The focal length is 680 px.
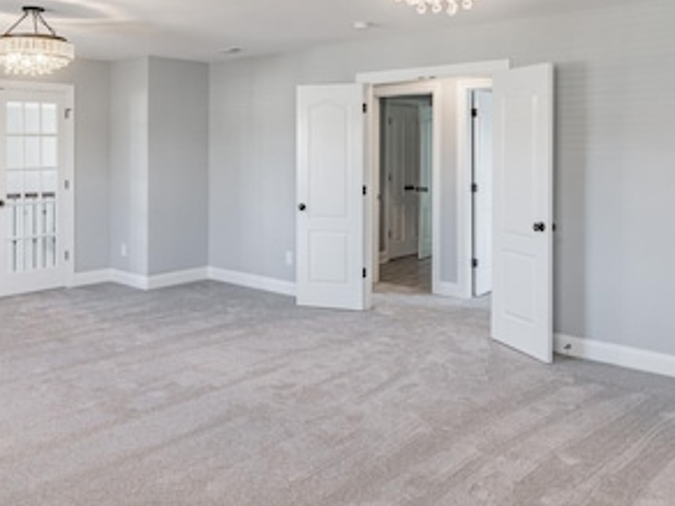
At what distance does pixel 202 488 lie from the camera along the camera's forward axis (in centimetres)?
299

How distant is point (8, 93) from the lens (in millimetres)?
6149

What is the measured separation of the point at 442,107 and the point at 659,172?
2696 mm

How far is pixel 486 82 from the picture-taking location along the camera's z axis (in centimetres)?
699

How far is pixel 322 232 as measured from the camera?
21.1 ft

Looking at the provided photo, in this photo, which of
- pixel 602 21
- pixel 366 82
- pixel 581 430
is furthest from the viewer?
pixel 366 82

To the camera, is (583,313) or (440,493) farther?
(583,313)

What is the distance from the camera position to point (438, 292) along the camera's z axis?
7220mm

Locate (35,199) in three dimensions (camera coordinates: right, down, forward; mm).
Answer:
(-3101, -542, 6579)

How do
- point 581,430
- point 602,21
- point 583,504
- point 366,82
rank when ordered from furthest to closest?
point 366,82
point 602,21
point 581,430
point 583,504

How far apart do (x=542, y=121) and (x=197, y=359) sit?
116 inches

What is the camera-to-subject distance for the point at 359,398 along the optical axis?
4.17 meters

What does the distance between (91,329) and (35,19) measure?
8.06 ft

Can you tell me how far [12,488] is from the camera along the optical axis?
9.41 feet

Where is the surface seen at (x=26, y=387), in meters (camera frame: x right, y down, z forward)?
(-1.92, 0.82, 4.03)

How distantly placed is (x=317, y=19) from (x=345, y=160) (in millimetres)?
1561

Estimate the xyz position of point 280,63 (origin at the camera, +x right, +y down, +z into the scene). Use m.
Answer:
(-0.59, -1.92, 6.72)

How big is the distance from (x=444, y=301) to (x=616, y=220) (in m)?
2.18

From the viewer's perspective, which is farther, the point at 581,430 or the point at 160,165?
the point at 160,165

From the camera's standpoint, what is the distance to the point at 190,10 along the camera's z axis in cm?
453

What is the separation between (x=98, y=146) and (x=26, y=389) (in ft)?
12.1

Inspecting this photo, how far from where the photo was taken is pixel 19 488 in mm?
2873

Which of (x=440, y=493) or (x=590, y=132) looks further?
(x=590, y=132)
